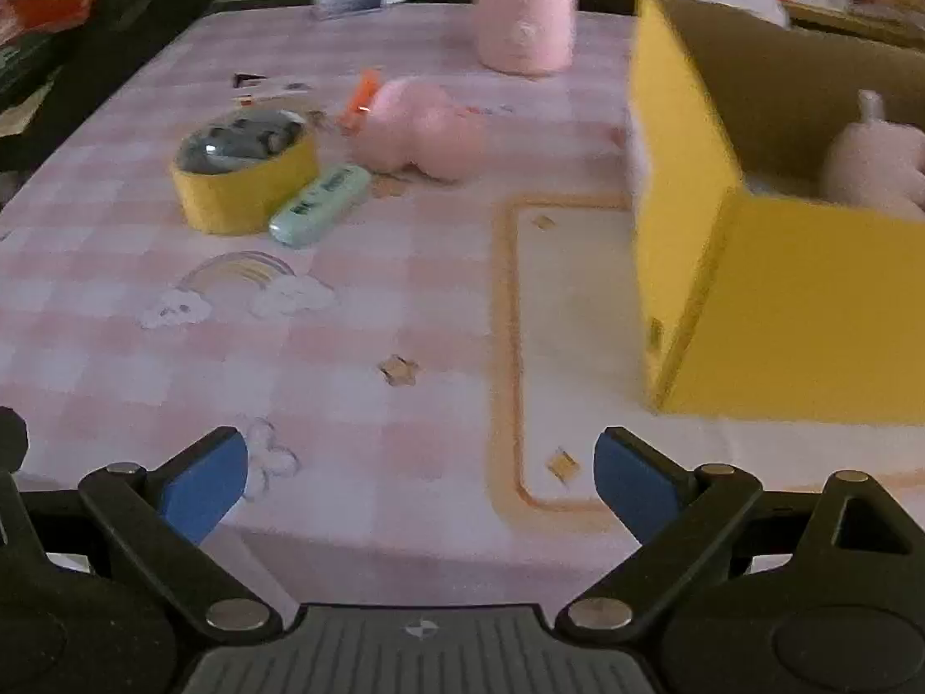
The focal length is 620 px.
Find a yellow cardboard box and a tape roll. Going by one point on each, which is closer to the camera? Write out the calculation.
Yellow cardboard box: pixel (776, 304), depth ≈ 19.5 cm
Tape roll: pixel (221, 200), depth ≈ 33.5 cm
Comparison: 19.5 < 33.5
Closer: yellow cardboard box
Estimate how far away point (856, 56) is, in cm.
30.1
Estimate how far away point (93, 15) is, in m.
0.569
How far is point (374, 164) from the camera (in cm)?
38.0
